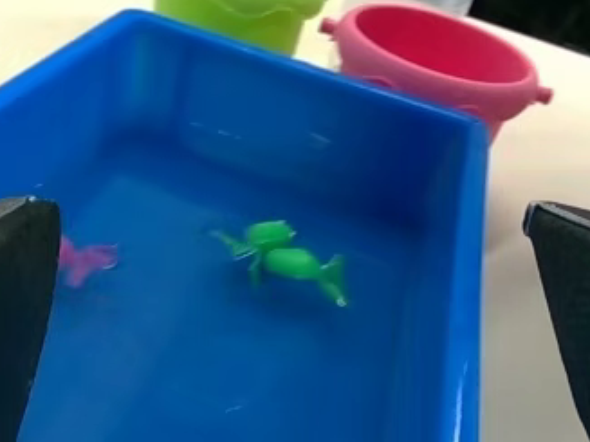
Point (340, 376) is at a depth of 28 cm.
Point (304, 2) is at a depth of 42 cm.
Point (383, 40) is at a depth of 43 cm.
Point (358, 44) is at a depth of 37 cm.
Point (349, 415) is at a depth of 27 cm.
